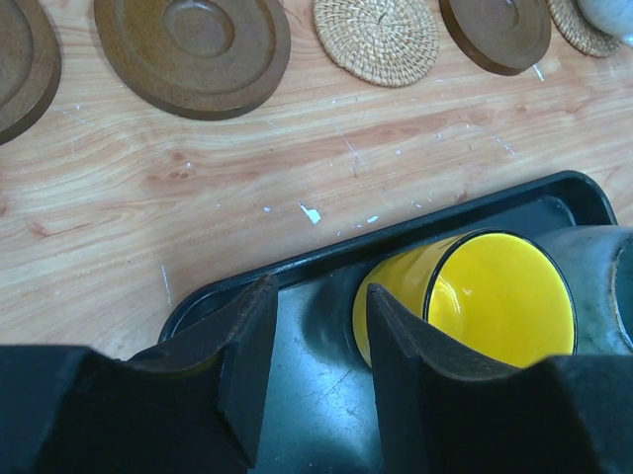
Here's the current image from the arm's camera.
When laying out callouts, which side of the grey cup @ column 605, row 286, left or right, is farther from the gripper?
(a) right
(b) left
(a)
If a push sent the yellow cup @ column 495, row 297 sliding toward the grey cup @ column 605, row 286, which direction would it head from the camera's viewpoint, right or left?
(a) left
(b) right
(b)
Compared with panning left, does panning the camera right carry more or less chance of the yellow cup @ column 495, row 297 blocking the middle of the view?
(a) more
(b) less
(a)
